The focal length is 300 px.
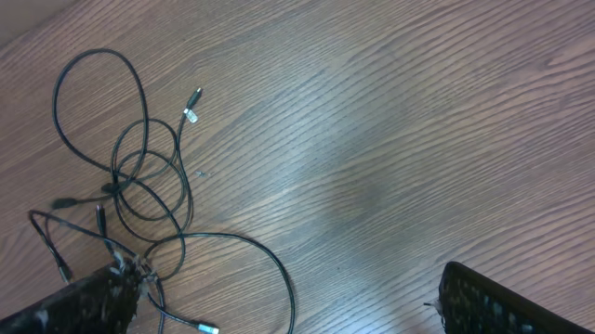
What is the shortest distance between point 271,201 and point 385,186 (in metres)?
0.15

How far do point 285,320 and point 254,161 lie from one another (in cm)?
22.1

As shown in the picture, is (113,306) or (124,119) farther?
(124,119)

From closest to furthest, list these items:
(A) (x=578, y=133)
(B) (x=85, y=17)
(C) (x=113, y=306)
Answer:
(C) (x=113, y=306), (A) (x=578, y=133), (B) (x=85, y=17)

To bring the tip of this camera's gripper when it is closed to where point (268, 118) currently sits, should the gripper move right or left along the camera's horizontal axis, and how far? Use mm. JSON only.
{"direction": "left", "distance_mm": 35}

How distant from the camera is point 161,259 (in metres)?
0.43

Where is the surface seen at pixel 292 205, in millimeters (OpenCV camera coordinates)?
(-3, 54, 405)

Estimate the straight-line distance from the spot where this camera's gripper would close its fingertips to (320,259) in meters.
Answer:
0.32

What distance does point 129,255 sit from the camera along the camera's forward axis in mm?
431

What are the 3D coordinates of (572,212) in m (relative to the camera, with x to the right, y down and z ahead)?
(0.343, 0.059, 0.370)

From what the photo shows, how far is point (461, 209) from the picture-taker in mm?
383

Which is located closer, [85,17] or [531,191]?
[531,191]

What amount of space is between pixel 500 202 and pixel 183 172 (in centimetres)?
41.9

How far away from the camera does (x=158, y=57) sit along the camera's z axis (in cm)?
41.9

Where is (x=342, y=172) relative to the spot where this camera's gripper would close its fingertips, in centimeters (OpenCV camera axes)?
(6.3, -2.6, 30.2)

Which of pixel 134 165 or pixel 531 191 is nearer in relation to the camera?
pixel 531 191

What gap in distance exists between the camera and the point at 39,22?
43.6 centimetres

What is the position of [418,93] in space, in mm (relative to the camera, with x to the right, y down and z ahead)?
(159, -93, 384)

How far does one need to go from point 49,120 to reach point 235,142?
283mm

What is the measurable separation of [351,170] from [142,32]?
13.69 inches

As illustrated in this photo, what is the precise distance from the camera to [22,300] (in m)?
0.45

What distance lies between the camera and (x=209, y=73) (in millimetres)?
412

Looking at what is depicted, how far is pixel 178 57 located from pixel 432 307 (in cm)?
47.8

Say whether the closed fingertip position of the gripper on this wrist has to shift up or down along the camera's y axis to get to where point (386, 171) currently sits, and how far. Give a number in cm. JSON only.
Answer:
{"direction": "up", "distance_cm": 2.8}

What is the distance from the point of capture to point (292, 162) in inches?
15.88

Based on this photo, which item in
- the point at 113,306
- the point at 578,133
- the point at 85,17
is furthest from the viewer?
the point at 85,17

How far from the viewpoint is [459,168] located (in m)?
0.38
